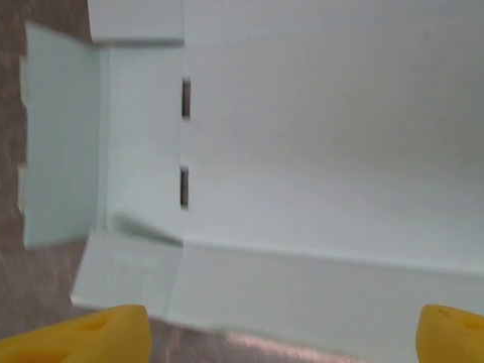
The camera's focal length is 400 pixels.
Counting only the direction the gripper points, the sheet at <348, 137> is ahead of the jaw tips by 0.092 m.
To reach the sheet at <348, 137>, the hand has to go right.
